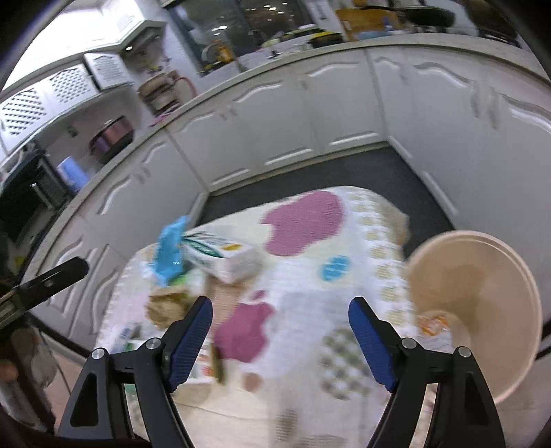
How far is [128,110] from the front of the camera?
4.126 ft

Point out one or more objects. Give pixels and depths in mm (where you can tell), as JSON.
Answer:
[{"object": "bin", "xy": [482, 289]}, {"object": "white-and-orange wrapper", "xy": [434, 327], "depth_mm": 336}]

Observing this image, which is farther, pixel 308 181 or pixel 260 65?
pixel 308 181

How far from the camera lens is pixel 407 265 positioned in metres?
0.259

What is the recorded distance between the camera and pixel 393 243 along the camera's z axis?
0.226m

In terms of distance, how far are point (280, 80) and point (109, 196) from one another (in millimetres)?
1103

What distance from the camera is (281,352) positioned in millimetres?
194

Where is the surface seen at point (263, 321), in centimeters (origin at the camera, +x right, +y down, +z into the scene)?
(-1.5, 8.5, 22.5)

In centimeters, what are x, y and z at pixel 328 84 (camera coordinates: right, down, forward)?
(29.7, -93.3, 95.7)

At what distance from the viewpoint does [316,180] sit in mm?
1253

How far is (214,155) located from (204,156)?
77 millimetres

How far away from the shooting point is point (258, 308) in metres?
0.239

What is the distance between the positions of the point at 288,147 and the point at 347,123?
0.430 meters

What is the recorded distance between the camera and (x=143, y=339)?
0.274 meters

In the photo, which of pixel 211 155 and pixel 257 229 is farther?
pixel 211 155

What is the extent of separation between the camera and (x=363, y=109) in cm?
105.0

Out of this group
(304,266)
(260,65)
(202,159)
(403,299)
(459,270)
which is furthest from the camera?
(202,159)

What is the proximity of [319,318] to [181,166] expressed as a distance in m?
1.477
